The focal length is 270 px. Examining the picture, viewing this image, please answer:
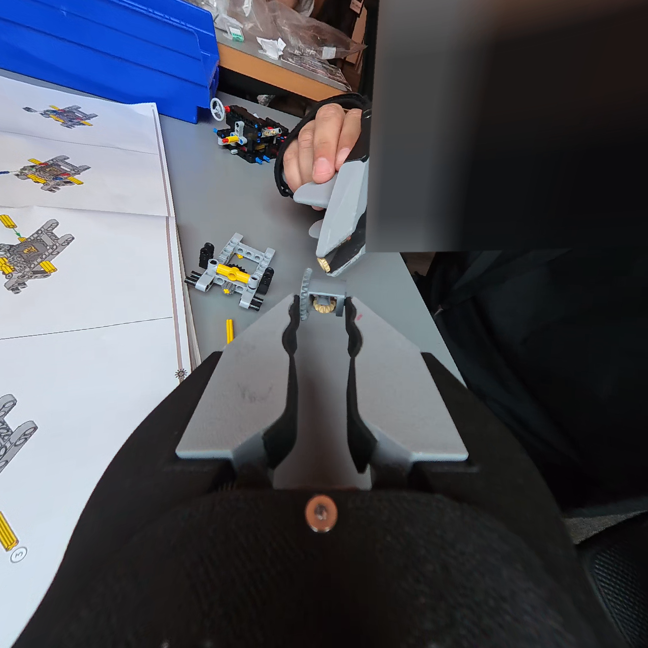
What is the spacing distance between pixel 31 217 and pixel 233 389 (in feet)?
0.78

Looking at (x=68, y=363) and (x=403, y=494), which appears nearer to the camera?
(x=403, y=494)

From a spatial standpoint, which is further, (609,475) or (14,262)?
(609,475)

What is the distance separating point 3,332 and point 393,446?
0.21 m

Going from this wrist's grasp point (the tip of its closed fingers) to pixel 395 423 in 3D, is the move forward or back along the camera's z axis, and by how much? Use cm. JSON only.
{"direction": "back", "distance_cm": 8.2}

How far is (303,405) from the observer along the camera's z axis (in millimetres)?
183

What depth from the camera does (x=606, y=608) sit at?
0.18 m

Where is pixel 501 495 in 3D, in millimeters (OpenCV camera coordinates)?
(37, 35, 56)

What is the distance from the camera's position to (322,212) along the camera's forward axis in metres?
0.35

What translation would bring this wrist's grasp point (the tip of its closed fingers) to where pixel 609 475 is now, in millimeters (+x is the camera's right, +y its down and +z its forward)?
(268, 157, 103)

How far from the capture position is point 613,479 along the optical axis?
25.8 cm

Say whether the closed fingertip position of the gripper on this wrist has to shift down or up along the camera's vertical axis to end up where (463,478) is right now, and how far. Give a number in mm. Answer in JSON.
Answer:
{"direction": "down", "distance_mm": 48}

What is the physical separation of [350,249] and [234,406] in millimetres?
136

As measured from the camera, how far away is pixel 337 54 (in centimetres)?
67.9

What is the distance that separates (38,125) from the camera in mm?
277

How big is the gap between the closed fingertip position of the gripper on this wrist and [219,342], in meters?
0.09

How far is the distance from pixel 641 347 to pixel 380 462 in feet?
0.80

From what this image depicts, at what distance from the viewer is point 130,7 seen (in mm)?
300

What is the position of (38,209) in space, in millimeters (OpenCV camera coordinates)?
(-211, -85, 201)

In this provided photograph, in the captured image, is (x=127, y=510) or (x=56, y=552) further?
(x=56, y=552)

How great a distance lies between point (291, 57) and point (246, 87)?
133 mm

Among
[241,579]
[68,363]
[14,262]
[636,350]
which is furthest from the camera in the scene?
[636,350]

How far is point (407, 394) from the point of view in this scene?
7.8 centimetres

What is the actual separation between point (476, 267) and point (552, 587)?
305mm

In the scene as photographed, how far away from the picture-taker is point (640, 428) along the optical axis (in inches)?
8.15

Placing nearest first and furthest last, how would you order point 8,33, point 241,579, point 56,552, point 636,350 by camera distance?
1. point 241,579
2. point 56,552
3. point 636,350
4. point 8,33

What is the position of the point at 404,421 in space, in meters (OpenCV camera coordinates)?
(0.021, 0.025, 0.071)
